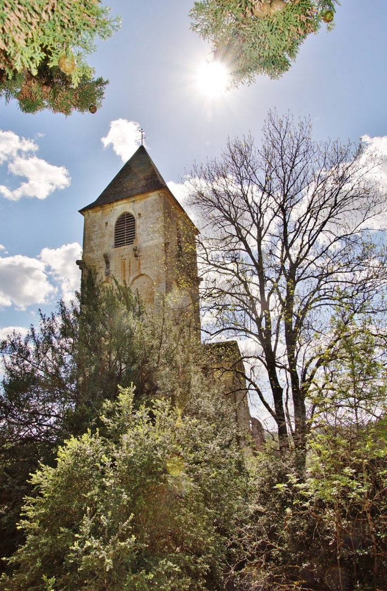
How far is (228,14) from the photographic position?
246 cm

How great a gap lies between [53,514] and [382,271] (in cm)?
966

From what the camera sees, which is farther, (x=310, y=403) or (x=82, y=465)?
(x=310, y=403)

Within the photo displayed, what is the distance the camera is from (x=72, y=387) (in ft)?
26.0

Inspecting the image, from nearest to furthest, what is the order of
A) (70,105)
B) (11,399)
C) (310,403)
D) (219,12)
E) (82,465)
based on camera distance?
(219,12) → (70,105) → (82,465) → (310,403) → (11,399)

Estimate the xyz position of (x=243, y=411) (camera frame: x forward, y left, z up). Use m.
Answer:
(17.05, -2.33, -5.42)

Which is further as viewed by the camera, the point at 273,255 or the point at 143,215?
the point at 143,215

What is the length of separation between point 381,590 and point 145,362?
18.9 ft

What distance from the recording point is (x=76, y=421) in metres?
7.04

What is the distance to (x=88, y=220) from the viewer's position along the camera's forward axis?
63.8ft

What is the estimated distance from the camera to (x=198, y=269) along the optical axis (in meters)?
13.4

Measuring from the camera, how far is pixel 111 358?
852 centimetres

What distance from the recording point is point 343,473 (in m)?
5.23

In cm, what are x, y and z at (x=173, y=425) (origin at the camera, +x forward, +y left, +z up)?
(573, 32, -204)

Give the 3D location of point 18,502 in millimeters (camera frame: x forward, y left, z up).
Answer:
(6890, 3300, -3899)

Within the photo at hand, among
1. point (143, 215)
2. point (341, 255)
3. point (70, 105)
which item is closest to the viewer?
point (70, 105)

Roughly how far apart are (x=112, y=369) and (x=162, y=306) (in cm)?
262

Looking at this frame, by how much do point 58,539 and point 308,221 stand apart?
425 inches

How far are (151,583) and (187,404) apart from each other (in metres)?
4.83

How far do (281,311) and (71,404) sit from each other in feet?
21.3

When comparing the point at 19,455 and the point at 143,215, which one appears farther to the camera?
the point at 143,215

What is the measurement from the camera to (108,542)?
4204 mm

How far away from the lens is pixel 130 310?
9728 millimetres
